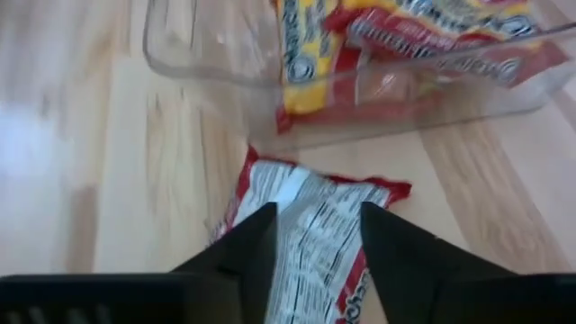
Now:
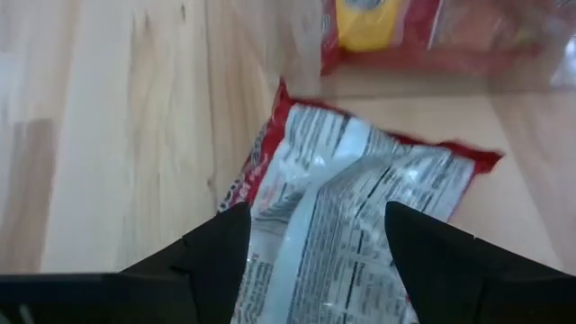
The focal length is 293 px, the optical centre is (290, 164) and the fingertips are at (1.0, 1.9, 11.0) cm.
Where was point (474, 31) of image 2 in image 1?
[388, 88]
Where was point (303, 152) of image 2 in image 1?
[262, 197]
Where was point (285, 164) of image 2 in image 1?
[249, 206]
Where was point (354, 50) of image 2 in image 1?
[300, 113]
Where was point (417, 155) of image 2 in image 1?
[345, 190]
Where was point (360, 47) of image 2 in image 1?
[305, 110]
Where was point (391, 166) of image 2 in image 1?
[326, 201]
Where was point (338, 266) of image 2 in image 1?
[287, 280]
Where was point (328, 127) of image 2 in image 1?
[280, 176]
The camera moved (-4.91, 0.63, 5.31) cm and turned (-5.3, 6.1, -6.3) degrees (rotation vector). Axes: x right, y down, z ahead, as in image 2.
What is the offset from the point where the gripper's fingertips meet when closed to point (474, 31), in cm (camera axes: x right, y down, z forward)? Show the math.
In image 1: (388, 88)
Lens distortion: small
Without the rotation = (388, 88) rotated by (5.3, -6.1, 6.3) degrees = (366, 71)
Disparity in x = 366 - 474 = -108 px
Pixels from centre = 366 - 290 = 76 px
Depth = (focal length * move right - pixels from centre * move ahead) / disparity = (293 * (-4.91) - 76 * 5.31) / (-108) = (-1438.63 - 403.56) / (-108) = -1842.19 / (-108) = 17.1 cm
Right of the camera: about 11.0 cm
Down from the camera: about -7.8 cm
Offset = (right, down, depth) - fingertips = (11.0, -7.8, 17.1) - (1.0, 1.9, 11.0) = (10.0, -9.7, 6.1) cm
Between the fingers? no
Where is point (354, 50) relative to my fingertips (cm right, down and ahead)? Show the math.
In image 1: (300, 113)
Lens distortion: small
Without the rotation = (300, 113) rotated by (5.3, -6.1, 6.3) degrees = (276, 84)
Disparity in x = 276 - 354 = -78 px
Pixels from centre = 276 - 290 = -14 px
Depth = (focal length * move right - pixels from centre * move ahead) / disparity = (293 * (-4.91) - (-14) * 5.31) / (-78) = (-1438.63 - (-74.34)) / (-78) = -1364.29 / (-78) = 17.5 cm
Right of the camera = (x - centre x) * depth / focal length = (354 - 290) * 17.5 / 293 = 3.8 cm
Down from the camera = (y - centre y) * depth / focal length = (50 - 164) * 17.5 / 293 = -6.8 cm
Offset = (right, down, depth) - fingertips = (3.8, -6.8, 17.5) - (1.0, 1.9, 11.0) = (2.8, -8.7, 6.5) cm
Between the fingers? no
